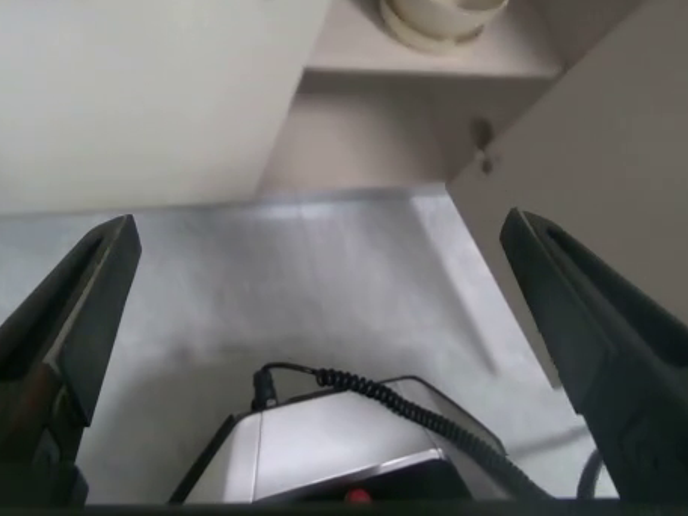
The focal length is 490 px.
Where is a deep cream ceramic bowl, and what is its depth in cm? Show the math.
Pixel: (430, 12)
Opposite edges: (390, 6), (504, 6)
Size in the image = 504 - 390 = 114 px
Actual size ≈ 13.0 cm
Distance = focal length * actual size / size in the image = 490 * 13.0 / 114 = 55.9 cm
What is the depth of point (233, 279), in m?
0.858
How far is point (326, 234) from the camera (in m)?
0.946
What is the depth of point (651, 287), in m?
0.629
